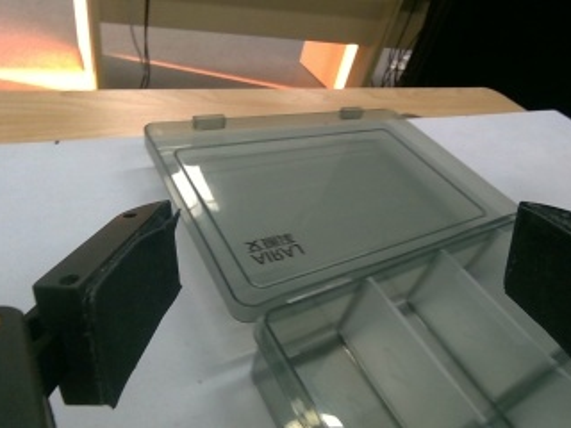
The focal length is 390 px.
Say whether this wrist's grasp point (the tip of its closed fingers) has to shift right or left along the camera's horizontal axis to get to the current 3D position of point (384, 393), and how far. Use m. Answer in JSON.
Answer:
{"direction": "right", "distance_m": 0.027}

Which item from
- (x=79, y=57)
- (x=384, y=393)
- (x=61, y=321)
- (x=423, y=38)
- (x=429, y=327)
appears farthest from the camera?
(x=79, y=57)

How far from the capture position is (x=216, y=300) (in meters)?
0.184

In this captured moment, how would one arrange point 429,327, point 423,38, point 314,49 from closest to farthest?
point 429,327 < point 423,38 < point 314,49

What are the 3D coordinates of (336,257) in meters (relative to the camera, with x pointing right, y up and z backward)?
(0.027, -0.023, -0.207)

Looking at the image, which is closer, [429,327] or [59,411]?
[59,411]

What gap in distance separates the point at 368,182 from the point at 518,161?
7.97 inches

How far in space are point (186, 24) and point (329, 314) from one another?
1.434 metres

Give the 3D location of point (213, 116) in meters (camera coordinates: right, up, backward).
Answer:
(-0.052, 0.070, -0.281)

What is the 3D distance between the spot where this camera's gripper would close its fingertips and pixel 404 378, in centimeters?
7.5

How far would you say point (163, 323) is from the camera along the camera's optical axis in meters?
0.169

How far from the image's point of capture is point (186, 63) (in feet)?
6.224

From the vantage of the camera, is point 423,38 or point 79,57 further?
point 79,57

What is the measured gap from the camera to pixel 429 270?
18.8 centimetres

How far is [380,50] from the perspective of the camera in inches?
70.07

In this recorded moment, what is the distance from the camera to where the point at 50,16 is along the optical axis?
1.975 metres

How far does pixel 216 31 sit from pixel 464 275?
1.472 m

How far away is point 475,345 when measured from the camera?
17.4 cm

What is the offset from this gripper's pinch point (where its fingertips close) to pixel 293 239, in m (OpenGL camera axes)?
(-0.010, -0.007, -0.099)

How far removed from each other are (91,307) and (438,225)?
0.225m

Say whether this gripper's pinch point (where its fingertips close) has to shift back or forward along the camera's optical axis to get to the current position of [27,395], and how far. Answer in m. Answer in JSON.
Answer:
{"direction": "back", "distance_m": 0.066}

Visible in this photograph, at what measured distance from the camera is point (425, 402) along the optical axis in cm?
14.2

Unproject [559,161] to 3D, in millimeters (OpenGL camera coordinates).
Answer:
(292, 56, -398)

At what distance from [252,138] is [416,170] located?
13.1cm

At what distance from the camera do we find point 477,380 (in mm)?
176

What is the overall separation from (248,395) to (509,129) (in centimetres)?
42.2

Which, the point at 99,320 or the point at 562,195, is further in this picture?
the point at 562,195
